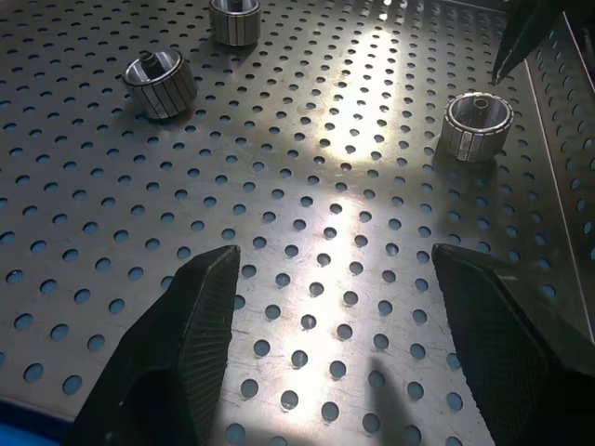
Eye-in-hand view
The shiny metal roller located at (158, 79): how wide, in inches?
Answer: About 1.3 in, judging by the image.
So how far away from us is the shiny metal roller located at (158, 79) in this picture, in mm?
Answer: Looks like 184 mm.
